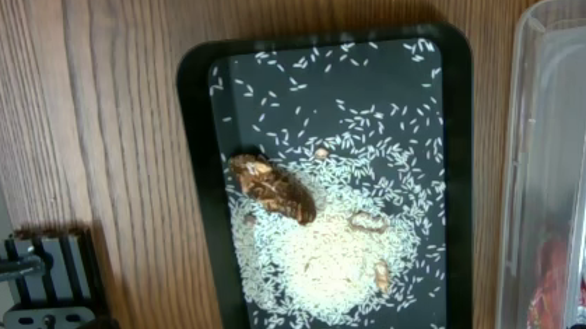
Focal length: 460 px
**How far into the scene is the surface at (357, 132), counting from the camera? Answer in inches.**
13.1 inches.

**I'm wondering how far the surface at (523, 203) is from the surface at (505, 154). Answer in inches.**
1.7 inches.

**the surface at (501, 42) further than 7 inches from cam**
Yep.

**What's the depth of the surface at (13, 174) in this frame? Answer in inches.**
14.3 inches.

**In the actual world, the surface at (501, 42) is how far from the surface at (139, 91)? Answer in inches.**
10.2 inches.

